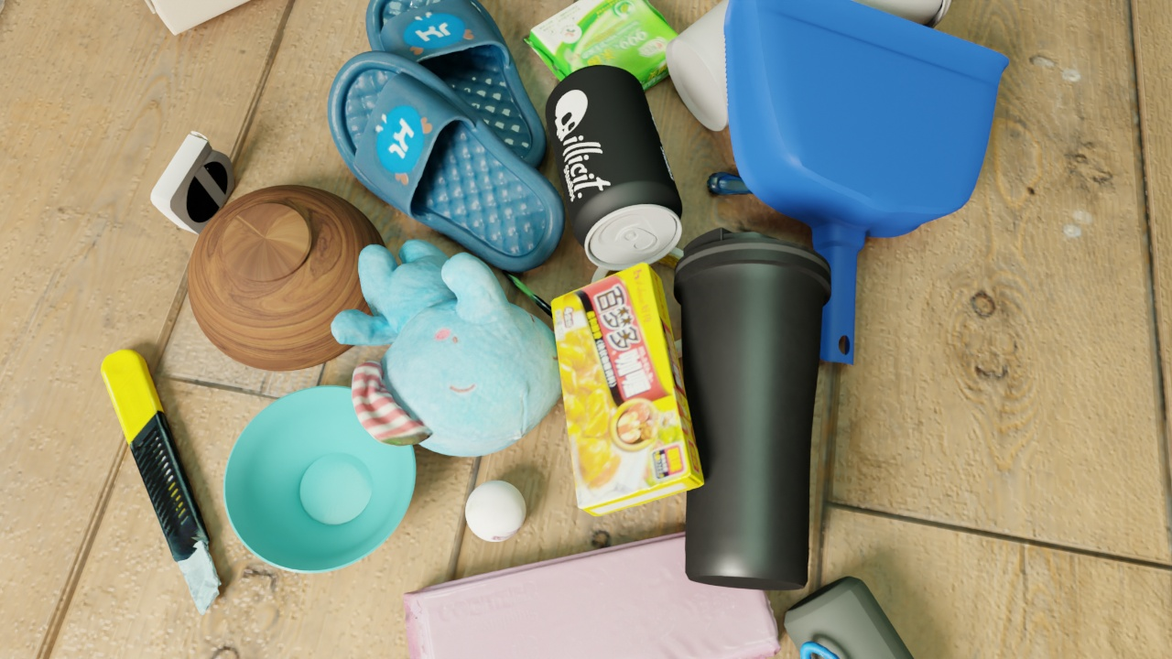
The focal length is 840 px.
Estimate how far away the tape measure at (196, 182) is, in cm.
62.8
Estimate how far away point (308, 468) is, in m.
0.538
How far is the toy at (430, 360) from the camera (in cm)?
56.9
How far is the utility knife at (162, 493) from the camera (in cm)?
57.2
